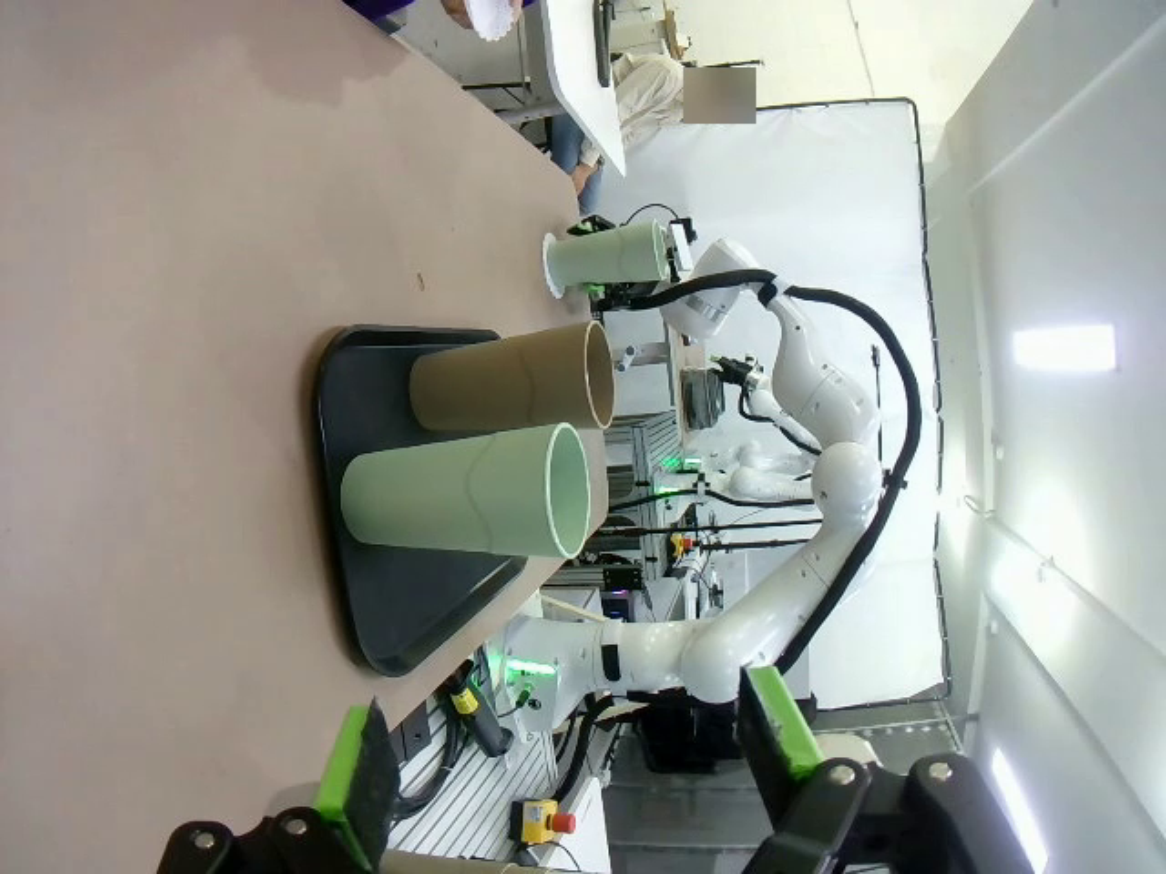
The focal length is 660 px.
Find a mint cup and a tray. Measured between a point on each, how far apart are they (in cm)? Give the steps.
Mint cup: pixel (507, 492), depth ≈ 38.4 cm
Tray: pixel (407, 599), depth ≈ 52.3 cm
Gap in the image plane ≈ 13.9 cm
Depth gap = 52.3 − 38.4 = 13.9 cm
Total distance = √(gap in the image plane² + depth gap²) = √(13.9² + 13.9²) = 19.7 cm
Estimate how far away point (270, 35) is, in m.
0.357
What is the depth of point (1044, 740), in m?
2.595
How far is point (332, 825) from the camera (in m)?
0.086
